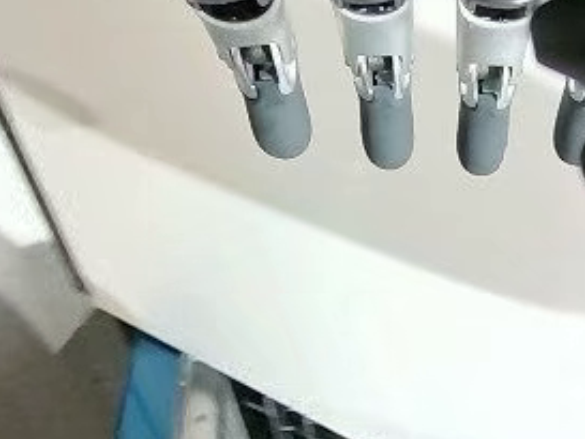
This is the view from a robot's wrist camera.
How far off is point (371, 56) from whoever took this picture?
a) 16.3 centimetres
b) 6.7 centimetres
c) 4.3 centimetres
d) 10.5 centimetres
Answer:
a) 16.3 centimetres
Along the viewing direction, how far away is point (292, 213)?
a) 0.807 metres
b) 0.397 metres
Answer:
b) 0.397 metres
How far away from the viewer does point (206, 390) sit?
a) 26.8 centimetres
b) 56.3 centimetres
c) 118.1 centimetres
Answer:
b) 56.3 centimetres
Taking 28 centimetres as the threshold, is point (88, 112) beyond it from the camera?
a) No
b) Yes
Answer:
b) Yes
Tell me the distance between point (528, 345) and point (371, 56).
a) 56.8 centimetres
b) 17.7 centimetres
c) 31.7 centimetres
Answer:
b) 17.7 centimetres
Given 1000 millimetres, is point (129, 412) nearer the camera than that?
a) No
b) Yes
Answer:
b) Yes
